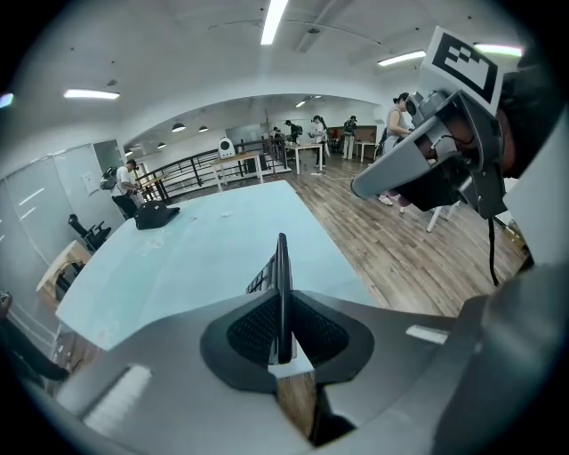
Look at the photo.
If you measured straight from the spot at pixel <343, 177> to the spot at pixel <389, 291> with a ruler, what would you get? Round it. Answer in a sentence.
It's about 2.8 m.
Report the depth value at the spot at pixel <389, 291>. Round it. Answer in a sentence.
The depth is 0.8 m.
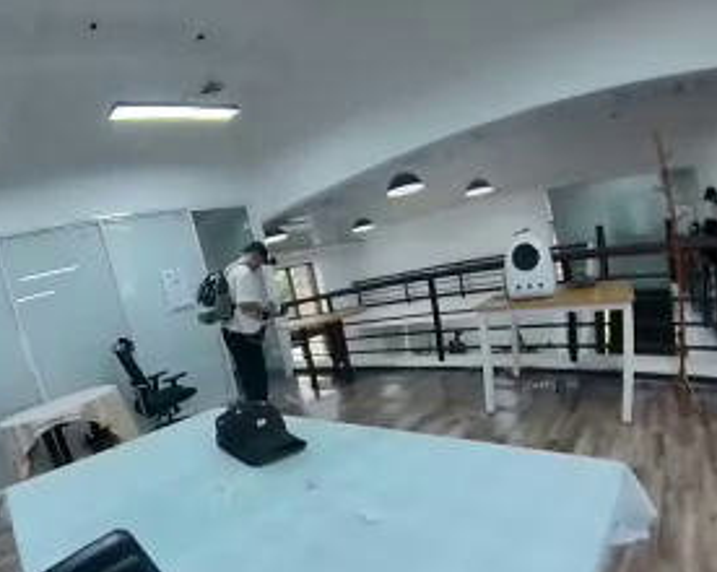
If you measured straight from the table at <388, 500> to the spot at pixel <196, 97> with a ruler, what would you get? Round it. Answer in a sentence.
It's about 4.6 m.
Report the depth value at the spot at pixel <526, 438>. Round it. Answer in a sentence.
The depth is 2.4 m.
